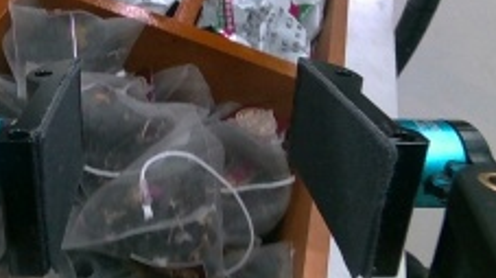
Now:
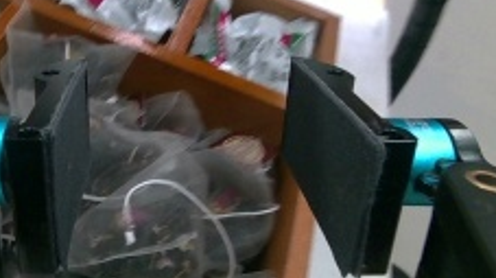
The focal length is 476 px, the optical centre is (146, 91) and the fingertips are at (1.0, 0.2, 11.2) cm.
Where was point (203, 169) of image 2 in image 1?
[219, 140]
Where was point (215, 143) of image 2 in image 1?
[227, 116]
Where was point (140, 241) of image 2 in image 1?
[158, 215]
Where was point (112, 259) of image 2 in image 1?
[129, 234]
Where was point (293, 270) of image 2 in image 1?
[315, 240]
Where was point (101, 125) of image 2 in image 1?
[112, 99]
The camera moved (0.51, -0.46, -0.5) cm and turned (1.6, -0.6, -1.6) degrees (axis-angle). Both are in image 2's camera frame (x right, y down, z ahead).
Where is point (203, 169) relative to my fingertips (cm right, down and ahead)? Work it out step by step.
Same point in image 1: (219, 140)
Lens distortion: small
With the camera's turn undone = (219, 140) rotated by (-1.6, 0.6, 1.6) degrees = (223, 156)
Shift in x = 223 - 203 = 20 px
Pixels from centre = 223 - 146 = 77 px
Depth = (focal length * move right - pixels from centre * move ahead) / shift = (476 * 0.51 - 77 * (-0.5)) / 20 = (242.76 - (-38.5)) / 20 = 281.26 / 20 = 14.1 cm
Right of the camera = (x - centre x) * depth / focal length = (203 - 146) * 14.1 / 476 = 1.7 cm
Down from the camera = (y - centre y) * depth / focal length = (169 - 91) * 14.1 / 476 = 2.3 cm
Offset = (right, down, depth) - fingertips = (1.7, 2.3, 14.1) - (1.0, 0.2, 11.2) = (0.7, 2.1, 2.9) cm
Would closing now pinch that exact spot? no
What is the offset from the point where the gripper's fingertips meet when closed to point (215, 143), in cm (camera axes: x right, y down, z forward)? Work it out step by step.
Same point in image 1: (227, 116)
Lens distortion: small
With the camera's turn undone = (227, 116) rotated by (-1.6, 0.6, 1.6) degrees = (231, 132)
Shift in x = 231 - 215 = 16 px
Pixels from centre = 231 - 146 = 85 px
Depth = (focal length * move right - pixels from centre * move ahead) / shift = (476 * 0.51 - 85 * (-0.5)) / 16 = (242.76 - (-42.5)) / 16 = 285.26 / 16 = 17.8 cm
Right of the camera = (x - centre x) * depth / focal length = (215 - 146) * 17.8 / 476 = 2.6 cm
Down from the camera = (y - centre y) * depth / focal length = (143 - 91) * 17.8 / 476 = 1.9 cm
Offset = (right, down, depth) - fingertips = (2.6, 1.9, 17.8) - (1.0, 0.2, 11.2) = (1.6, 1.7, 6.6) cm
Would closing now pinch that exact spot? no
